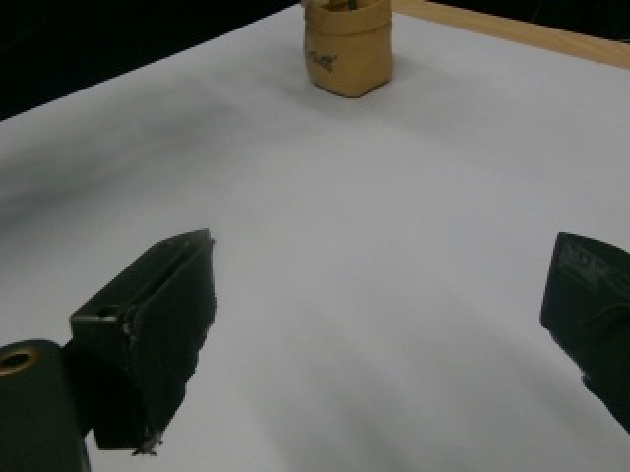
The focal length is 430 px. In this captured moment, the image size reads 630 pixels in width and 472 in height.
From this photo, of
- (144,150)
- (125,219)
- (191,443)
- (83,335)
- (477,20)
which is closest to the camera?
(83,335)

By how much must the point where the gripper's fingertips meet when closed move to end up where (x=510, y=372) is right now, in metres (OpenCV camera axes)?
(0.076, 0.057, 0.080)

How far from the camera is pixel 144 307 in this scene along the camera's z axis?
0.225 ft

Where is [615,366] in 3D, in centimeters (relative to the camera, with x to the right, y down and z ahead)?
(5.3, 2.3, 7.2)

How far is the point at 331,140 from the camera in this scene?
34.9 centimetres

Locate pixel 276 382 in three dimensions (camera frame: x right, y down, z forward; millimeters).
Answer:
(-18, 71, 209)

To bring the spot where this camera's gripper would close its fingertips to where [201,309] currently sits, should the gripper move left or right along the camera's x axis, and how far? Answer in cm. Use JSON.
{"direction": "left", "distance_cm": 3.7}

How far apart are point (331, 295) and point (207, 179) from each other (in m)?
0.155

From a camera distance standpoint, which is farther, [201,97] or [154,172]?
[201,97]

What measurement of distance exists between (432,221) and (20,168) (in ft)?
1.197

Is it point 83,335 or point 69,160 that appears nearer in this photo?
point 83,335

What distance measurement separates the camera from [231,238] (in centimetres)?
28.6

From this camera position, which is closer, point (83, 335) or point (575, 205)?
point (83, 335)

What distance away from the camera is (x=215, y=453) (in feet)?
0.626

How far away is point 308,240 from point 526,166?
0.161m

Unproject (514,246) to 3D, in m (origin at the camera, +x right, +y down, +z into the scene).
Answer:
(0.116, 0.006, 0.243)

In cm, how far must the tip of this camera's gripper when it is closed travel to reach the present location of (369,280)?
13.4

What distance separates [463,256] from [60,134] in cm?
39.7

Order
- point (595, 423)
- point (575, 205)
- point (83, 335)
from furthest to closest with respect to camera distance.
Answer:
point (575, 205) > point (595, 423) > point (83, 335)

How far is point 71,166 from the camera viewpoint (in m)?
0.383

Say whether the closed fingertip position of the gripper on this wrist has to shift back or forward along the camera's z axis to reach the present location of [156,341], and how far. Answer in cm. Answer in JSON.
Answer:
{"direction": "back", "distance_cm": 4.0}

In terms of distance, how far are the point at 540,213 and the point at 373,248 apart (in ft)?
0.348

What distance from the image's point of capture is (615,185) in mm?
263

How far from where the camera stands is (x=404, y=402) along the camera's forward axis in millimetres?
192

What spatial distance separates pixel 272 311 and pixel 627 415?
0.187m

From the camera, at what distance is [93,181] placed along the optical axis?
361 millimetres

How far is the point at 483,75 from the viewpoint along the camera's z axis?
386 mm
